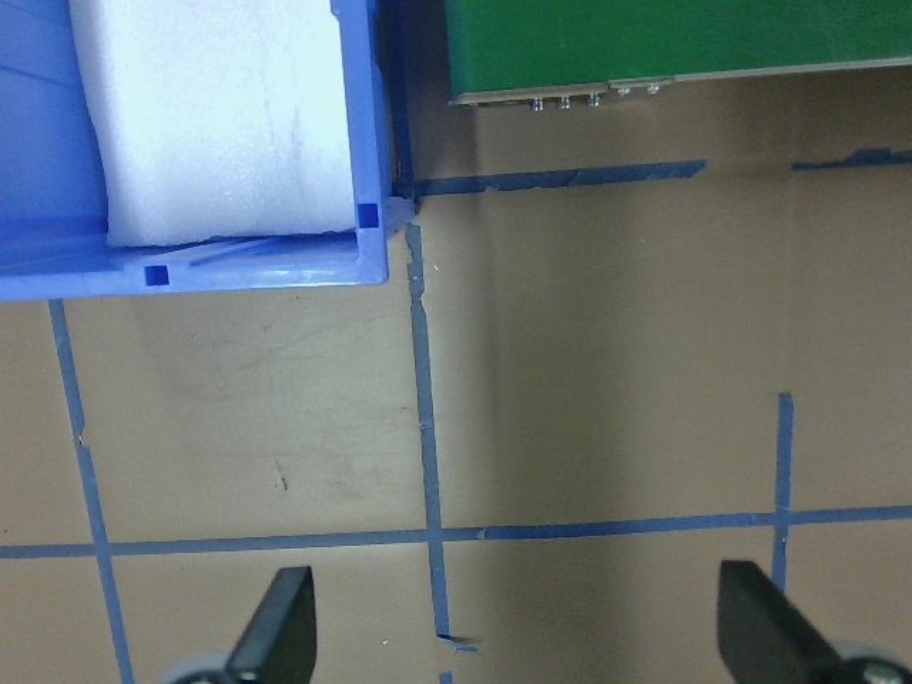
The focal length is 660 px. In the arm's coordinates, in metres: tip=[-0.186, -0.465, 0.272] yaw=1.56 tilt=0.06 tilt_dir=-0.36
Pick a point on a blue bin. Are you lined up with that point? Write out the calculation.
Blue bin: pixel (54, 255)
Going straight down, the gripper lands at: (490, 358)
Error right in the picture ≈ -0.234 m
Error up in the picture ≈ 0.074 m
Picture right, in the arm's axes = (cos(yaw), sin(yaw)) = (cos(1.56), sin(1.56)) = (0.011, 1.000)
Picture up, in the arm's axes = (-sin(yaw), cos(yaw)) = (-1.000, 0.011)
Move = error right × picture right + error up × picture up = -0.234 × (0.011, 1.000) + 0.074 × (-1.000, 0.011) = (-0.077, -0.233) m
Goal = tip + move = (-0.186, -0.465) + (-0.077, -0.233) = (-0.263, -0.698) m
Length of the move = √((-0.077)² + (-0.233)²) = 0.245 m
Lined up (within 0.02 m)? 0.245 ≥ 0.02, so no
